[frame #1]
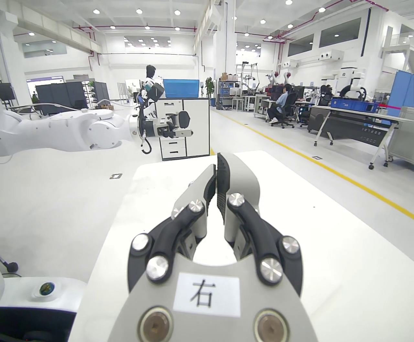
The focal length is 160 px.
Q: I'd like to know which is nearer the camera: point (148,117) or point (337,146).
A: point (148,117)
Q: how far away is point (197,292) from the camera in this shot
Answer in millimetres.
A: 49
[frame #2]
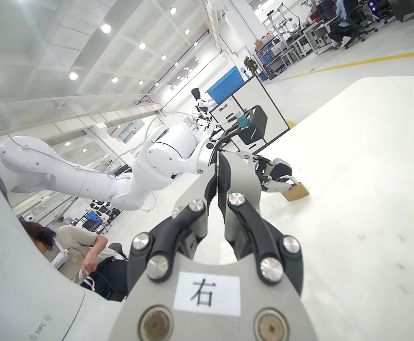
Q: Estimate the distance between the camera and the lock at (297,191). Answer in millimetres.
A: 295
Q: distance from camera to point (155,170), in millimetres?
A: 345
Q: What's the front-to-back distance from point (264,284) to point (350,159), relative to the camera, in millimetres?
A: 223
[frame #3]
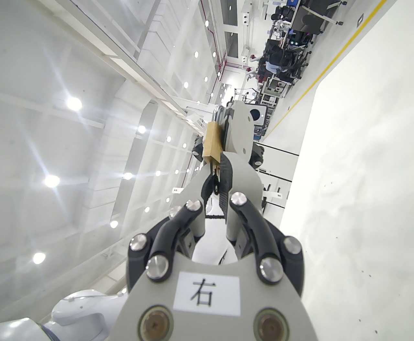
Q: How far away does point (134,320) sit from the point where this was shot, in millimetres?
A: 49
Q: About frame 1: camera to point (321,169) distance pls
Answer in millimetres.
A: 2006
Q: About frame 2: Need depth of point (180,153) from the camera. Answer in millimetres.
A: 308
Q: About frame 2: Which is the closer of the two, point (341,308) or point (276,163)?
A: point (341,308)
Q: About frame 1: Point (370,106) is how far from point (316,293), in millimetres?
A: 3036
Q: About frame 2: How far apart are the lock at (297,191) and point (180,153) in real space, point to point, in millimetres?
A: 238
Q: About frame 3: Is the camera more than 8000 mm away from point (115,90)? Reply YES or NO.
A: NO
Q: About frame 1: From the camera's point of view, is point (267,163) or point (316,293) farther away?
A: point (267,163)
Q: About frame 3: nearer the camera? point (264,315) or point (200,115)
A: point (264,315)
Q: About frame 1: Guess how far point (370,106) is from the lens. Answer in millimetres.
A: 2062
